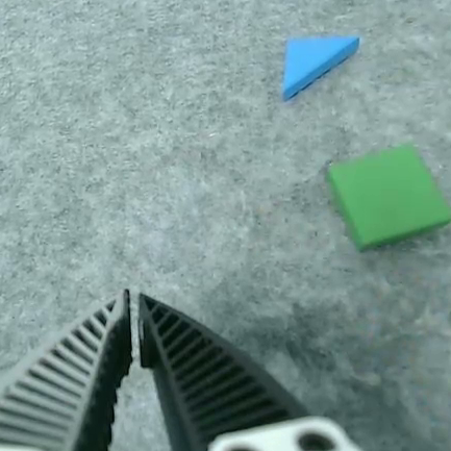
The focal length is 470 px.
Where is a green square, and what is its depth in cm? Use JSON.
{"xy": [391, 200], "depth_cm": 18.2}
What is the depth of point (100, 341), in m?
0.107
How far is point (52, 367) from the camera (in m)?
0.098
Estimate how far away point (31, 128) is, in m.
0.251
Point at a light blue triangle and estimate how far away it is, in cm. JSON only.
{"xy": [311, 57], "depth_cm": 22.8}
